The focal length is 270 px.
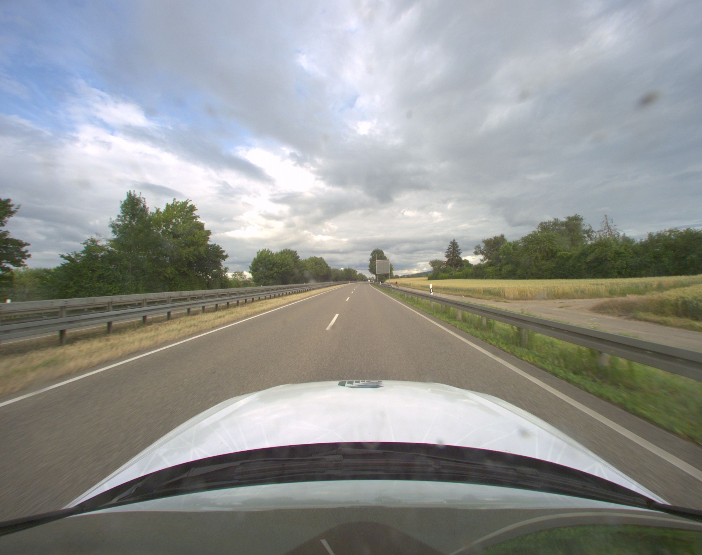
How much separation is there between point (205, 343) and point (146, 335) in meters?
2.35

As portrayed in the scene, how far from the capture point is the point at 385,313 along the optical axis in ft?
38.4

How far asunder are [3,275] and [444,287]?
4421 centimetres

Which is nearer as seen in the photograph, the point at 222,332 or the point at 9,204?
the point at 222,332

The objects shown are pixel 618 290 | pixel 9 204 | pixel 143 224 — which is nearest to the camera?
pixel 9 204

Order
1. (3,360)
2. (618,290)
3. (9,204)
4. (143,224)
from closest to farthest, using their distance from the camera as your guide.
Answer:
1. (3,360)
2. (9,204)
3. (618,290)
4. (143,224)

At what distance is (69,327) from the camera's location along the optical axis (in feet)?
24.4

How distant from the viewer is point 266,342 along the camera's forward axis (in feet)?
21.3

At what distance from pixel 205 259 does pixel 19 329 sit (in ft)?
96.4

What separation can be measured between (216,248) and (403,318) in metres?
31.2

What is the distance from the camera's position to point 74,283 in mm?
19994

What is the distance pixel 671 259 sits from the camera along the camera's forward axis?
31107 mm

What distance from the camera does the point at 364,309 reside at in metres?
13.6

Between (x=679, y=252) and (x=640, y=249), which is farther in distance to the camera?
(x=640, y=249)

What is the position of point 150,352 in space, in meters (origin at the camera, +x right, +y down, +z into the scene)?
(-4.29, 1.59, 5.87)

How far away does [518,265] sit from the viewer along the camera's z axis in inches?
2807

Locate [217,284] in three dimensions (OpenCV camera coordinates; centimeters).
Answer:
(-1893, 97, 3872)

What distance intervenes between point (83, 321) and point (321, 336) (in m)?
6.85

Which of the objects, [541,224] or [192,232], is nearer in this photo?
[192,232]

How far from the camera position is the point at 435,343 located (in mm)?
6216

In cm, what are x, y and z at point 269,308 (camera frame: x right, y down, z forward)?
(-450, 170, 1498)

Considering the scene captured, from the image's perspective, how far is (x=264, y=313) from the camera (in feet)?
41.1

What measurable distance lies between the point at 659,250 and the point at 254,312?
47.8m
